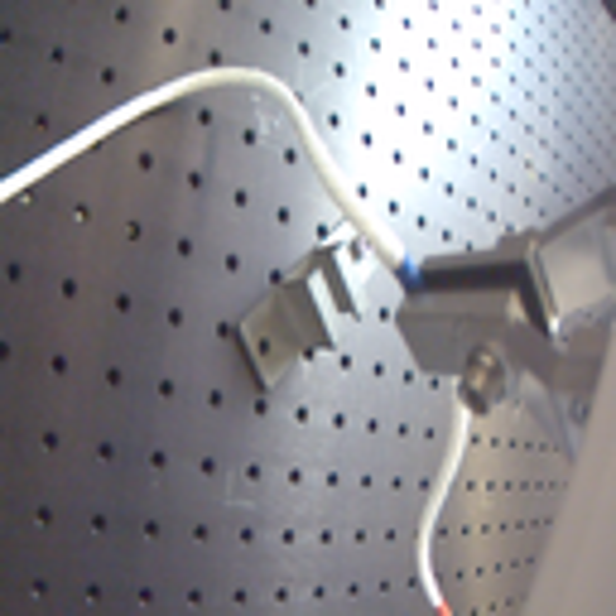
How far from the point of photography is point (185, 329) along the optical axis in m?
0.225

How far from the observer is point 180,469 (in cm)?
22.2

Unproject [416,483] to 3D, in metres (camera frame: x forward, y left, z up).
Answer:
(0.307, -0.065, -0.081)

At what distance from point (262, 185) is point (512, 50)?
26.7 centimetres

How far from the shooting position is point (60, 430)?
0.192 metres

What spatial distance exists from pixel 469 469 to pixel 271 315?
178mm

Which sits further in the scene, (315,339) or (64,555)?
(315,339)

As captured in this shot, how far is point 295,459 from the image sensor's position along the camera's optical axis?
0.844ft

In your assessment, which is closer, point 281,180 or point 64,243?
point 64,243

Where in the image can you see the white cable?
[228, 79]

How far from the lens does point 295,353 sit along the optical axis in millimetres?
255

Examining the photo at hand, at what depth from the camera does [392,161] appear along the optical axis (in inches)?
11.94

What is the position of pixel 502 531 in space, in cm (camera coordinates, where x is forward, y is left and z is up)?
(36.3, -14.9, -12.9)

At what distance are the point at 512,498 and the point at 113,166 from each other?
0.335m

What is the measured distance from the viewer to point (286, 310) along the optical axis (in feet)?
0.828

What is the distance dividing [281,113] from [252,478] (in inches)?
5.57

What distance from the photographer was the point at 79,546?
194mm

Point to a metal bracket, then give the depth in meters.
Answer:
(305, 324), 0.247 meters

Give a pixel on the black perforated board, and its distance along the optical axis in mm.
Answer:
[151, 459], 225 mm

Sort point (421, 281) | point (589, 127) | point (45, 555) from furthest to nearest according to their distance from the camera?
1. point (589, 127)
2. point (45, 555)
3. point (421, 281)
